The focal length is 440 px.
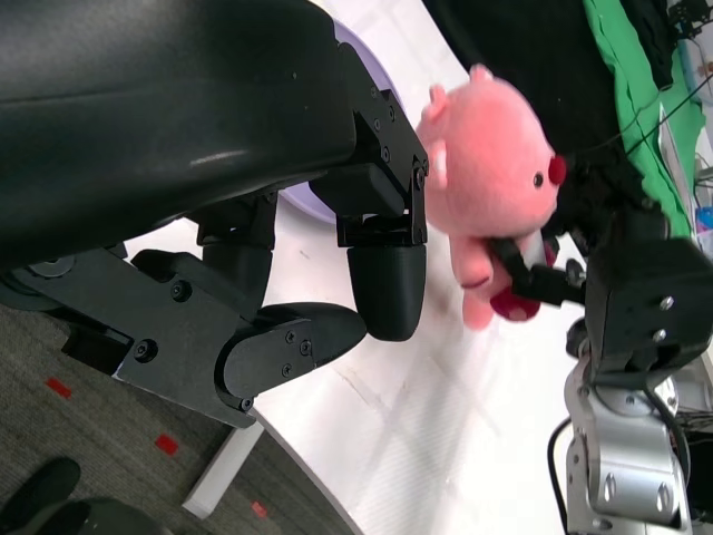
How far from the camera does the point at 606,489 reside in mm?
264

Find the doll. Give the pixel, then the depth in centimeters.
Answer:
[497,180], 28.9 centimeters

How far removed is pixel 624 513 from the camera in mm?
261

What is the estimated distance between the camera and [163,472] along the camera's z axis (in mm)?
902

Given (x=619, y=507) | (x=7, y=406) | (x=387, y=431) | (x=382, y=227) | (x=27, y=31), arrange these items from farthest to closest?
1. (x=7, y=406)
2. (x=387, y=431)
3. (x=619, y=507)
4. (x=382, y=227)
5. (x=27, y=31)

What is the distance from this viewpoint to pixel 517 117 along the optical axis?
291 millimetres

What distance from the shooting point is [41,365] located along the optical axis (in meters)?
0.80

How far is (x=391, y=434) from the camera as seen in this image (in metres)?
0.39

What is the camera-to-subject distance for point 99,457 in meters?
0.83

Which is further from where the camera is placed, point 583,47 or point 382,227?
point 583,47

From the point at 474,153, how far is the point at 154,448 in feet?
2.97

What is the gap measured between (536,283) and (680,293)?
0.13 m

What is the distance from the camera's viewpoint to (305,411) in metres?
0.33

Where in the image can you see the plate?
(362, 56)

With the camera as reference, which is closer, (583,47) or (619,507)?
(619,507)

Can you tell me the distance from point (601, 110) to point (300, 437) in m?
0.82

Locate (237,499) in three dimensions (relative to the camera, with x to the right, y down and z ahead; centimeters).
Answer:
(-28.4, 52.9, 99.7)

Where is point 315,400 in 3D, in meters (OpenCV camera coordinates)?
(-0.036, 0.102, 0.339)

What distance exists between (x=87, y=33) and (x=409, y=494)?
0.41 m
